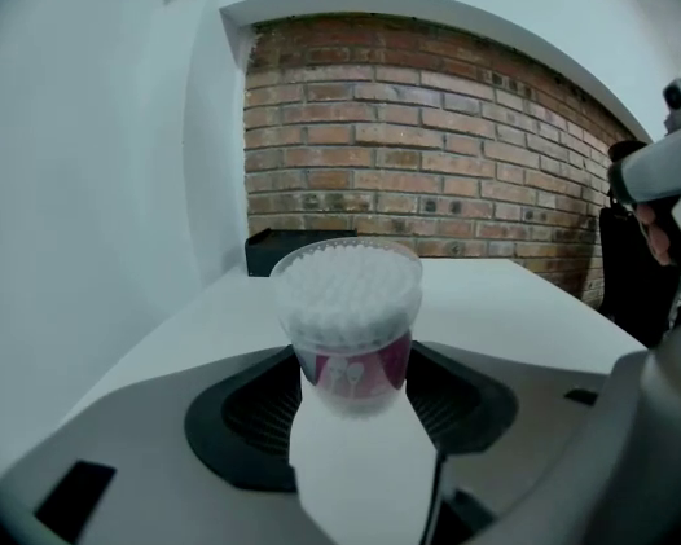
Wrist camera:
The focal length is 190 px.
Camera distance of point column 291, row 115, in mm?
~403 millimeters

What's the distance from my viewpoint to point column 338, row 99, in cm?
~38.2 centimeters

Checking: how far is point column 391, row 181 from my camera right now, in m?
~0.460 meters

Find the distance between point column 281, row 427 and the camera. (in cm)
~7.3 centimeters

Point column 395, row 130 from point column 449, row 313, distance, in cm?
~44.7 centimeters

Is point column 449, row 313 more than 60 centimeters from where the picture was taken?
Nope

